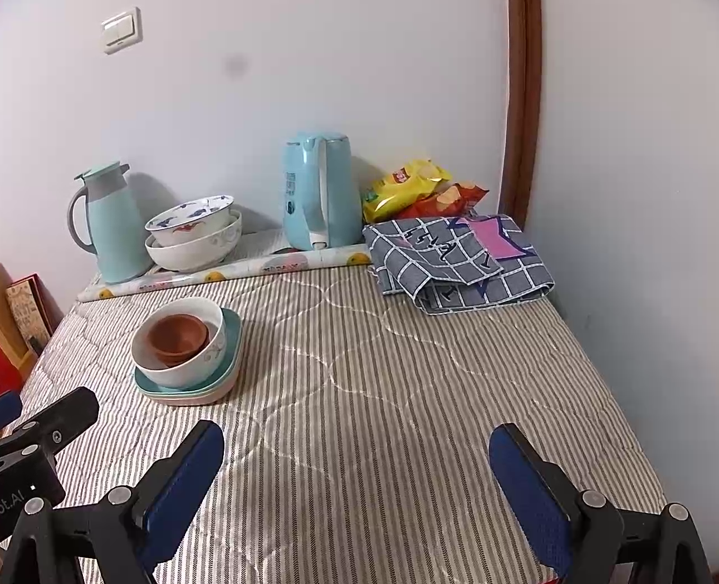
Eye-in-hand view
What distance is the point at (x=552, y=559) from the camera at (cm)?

approximately 6 centimetres

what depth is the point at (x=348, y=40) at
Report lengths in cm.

approximately 54 centimetres

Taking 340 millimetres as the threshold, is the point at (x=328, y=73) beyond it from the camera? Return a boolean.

true

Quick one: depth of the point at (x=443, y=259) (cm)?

approximately 52 centimetres

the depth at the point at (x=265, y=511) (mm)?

approximately 258 millimetres

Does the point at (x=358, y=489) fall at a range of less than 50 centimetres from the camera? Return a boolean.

true

